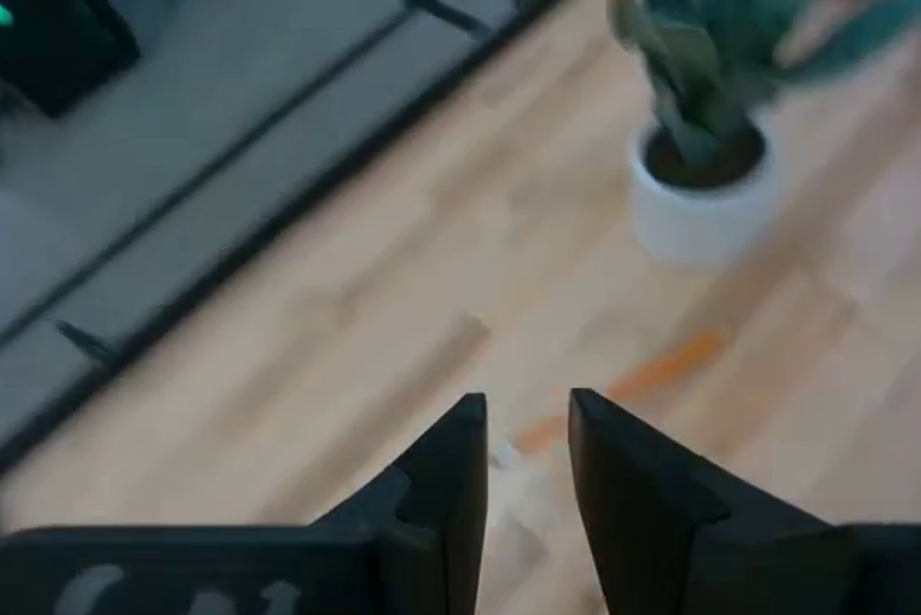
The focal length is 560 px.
The white pot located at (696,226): how far in front of the fingers, along the direction the hand points (millimeters)? Tell me briefly.
That'd be 282 mm.
Say whether the green plant leaf located at (854,42) is less than 400 mm from the pincer tips. Return a boolean.
true
Give the lateral move that would center the gripper on the white pot. (Unit: millimeters) Tell me briefly.
Just about 141 mm to the right.
